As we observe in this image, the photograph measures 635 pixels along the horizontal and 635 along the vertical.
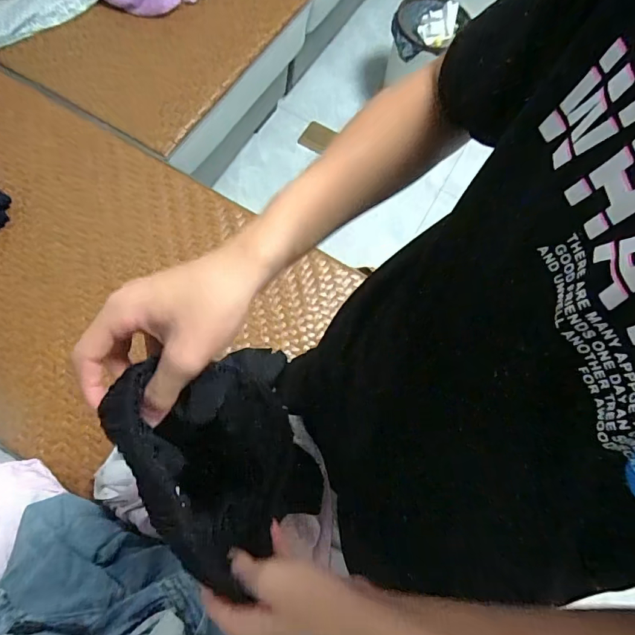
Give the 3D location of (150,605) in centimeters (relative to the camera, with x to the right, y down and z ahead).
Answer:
(-21.7, 37.1, 52.8)

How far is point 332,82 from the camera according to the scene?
1740 millimetres

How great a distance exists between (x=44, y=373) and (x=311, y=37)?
134.8cm

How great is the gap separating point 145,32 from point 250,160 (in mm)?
500

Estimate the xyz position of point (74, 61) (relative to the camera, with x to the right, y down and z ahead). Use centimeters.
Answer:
(-62.6, -65.0, 109.5)

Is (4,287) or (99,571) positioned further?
(4,287)

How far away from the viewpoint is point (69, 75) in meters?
1.071

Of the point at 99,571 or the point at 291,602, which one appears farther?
the point at 99,571

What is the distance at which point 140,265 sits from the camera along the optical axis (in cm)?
94.0

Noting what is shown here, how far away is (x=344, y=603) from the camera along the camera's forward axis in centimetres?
26.6

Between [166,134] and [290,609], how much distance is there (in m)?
1.068

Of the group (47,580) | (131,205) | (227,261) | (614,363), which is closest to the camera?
(614,363)

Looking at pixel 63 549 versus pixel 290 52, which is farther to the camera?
pixel 290 52

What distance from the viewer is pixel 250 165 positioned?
5.074 feet

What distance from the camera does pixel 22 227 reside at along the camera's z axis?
91.4 centimetres

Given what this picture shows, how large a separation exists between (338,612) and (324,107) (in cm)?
176.2

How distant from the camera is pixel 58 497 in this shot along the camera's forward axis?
606 millimetres

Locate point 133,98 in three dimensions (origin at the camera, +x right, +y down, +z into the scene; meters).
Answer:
(-0.456, -0.533, 1.059)

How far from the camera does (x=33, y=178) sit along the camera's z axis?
959 mm

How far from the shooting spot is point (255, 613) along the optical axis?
0.267 metres

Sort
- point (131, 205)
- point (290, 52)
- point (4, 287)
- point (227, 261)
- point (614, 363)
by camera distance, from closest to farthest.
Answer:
point (614, 363), point (227, 261), point (4, 287), point (131, 205), point (290, 52)

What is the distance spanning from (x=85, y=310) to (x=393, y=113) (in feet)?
2.592

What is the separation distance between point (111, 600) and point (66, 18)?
1.353 m
